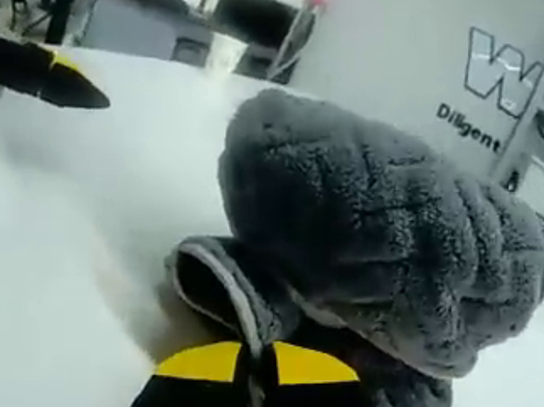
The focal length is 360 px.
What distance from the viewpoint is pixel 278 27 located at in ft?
10.205

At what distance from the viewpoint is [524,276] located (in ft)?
0.300

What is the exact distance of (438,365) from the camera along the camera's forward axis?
0.338 feet

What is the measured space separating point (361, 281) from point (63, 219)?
162 millimetres

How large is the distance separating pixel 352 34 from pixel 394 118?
2.297ft

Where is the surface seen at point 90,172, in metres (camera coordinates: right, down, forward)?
(-0.127, -0.021, 0.226)

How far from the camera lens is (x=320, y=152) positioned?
117 millimetres

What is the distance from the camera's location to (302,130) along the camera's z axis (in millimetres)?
124

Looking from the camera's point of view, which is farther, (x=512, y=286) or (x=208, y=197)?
(x=208, y=197)

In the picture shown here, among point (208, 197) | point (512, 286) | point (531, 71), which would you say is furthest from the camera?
point (531, 71)

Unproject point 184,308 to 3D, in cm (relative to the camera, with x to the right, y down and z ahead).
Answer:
(-4.2, 5.3, 16.7)

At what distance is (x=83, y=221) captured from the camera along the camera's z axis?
0.603 ft

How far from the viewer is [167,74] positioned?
1.767 feet

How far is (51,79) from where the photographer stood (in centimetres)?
17.3

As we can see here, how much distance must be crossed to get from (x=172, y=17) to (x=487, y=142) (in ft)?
7.445

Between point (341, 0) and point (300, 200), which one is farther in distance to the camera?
point (341, 0)

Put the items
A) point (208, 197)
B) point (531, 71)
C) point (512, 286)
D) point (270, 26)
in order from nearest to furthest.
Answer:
1. point (512, 286)
2. point (208, 197)
3. point (531, 71)
4. point (270, 26)

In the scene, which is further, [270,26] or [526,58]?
[270,26]

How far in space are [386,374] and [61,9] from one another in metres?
0.662

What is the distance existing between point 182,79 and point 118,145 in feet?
1.034

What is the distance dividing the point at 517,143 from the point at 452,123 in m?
0.789

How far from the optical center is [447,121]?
2.283m

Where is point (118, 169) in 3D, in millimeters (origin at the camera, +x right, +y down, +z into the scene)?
(-113, -25, 246)
